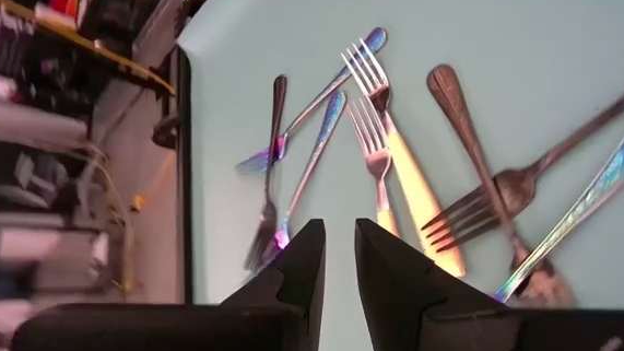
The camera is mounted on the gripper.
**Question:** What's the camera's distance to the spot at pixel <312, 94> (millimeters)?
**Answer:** Maybe 345 mm.

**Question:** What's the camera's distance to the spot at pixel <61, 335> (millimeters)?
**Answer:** Maybe 35 mm.

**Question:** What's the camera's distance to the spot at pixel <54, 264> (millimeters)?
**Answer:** Maybe 2745 mm.

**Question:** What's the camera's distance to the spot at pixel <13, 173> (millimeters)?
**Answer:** Maybe 3137 mm.

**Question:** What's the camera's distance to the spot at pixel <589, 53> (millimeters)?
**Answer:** Maybe 194 mm.

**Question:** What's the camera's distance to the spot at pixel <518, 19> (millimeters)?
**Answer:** Maybe 222 mm.

